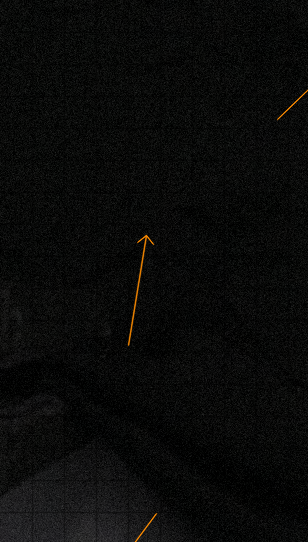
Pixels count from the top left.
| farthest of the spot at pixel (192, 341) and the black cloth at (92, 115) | the black cloth at (92, 115) |
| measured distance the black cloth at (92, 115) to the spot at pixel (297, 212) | 0.054 m |
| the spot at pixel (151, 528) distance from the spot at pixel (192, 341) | 0.032 m |
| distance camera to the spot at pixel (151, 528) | 0.105 m |
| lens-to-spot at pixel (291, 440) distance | 0.104 m |
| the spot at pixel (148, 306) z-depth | 0.127 m |
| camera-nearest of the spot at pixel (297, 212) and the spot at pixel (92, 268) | the spot at pixel (92, 268) |
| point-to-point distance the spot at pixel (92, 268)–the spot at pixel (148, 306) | 0.013 m |
